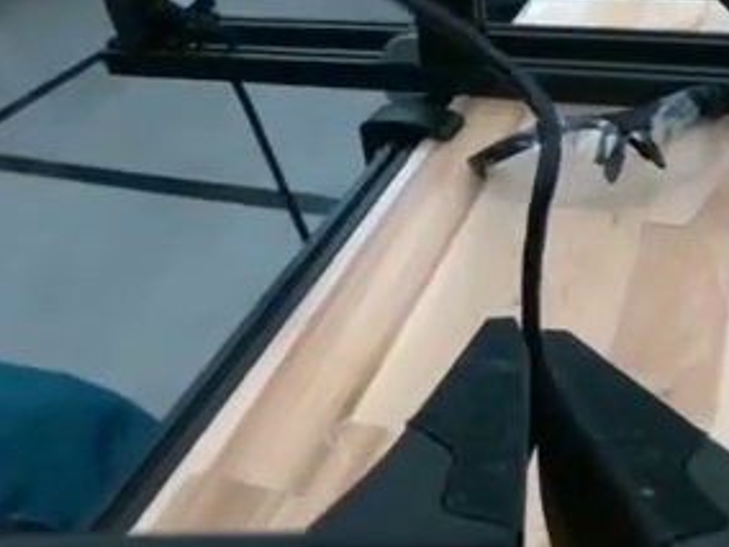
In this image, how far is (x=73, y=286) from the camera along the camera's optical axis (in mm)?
1756

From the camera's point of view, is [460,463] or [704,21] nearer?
[460,463]

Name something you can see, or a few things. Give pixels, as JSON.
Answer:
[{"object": "single strand", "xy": [530, 276]}]

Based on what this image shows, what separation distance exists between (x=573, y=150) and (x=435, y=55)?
0.393ft

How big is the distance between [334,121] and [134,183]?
20.26 inches

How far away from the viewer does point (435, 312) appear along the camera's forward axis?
14.30 inches

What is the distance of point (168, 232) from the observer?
186.6cm

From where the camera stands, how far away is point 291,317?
0.38 m

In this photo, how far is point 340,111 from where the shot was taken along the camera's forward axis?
2.19 metres

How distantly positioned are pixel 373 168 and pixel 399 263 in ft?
0.31

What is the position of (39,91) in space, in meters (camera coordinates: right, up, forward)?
(-0.982, 0.560, 2.608)

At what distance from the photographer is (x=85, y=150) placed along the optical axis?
7.391 ft

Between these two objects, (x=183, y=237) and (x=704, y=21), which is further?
(x=183, y=237)

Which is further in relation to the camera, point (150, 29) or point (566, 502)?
point (150, 29)

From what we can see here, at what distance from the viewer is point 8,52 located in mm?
2944

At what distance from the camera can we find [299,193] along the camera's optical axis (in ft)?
6.23

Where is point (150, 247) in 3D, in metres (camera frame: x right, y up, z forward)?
(-0.450, 0.058, 1.822)

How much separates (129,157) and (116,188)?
0.15 metres
